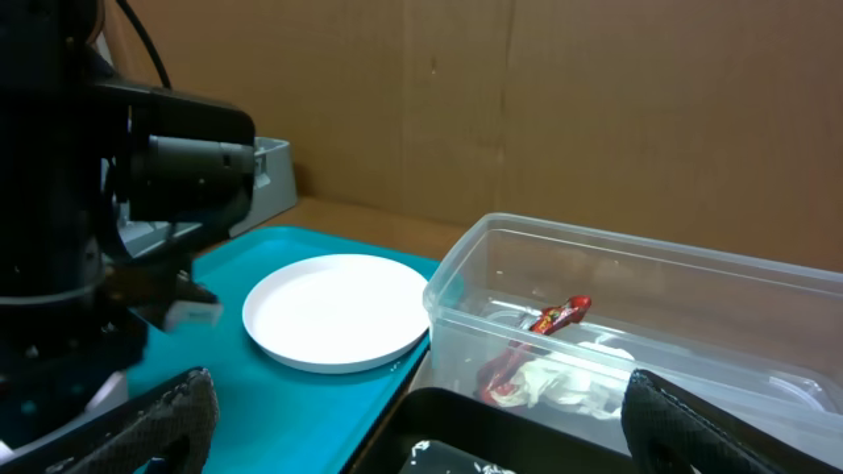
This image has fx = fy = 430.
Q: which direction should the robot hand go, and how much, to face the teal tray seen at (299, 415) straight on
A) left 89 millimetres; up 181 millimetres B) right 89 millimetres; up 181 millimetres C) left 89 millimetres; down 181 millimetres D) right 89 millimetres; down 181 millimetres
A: C)
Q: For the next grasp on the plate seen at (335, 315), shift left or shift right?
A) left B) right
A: A)
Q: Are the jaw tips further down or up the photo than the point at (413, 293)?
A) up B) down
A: B)
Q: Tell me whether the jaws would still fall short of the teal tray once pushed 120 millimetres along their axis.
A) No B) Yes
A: B)
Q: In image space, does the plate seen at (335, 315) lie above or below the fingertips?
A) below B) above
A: B)
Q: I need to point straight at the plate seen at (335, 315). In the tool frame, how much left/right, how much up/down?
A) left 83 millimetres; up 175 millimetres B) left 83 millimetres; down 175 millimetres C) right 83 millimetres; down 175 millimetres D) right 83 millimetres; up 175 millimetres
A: B)
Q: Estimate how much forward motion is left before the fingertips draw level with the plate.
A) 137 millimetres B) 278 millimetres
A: B)
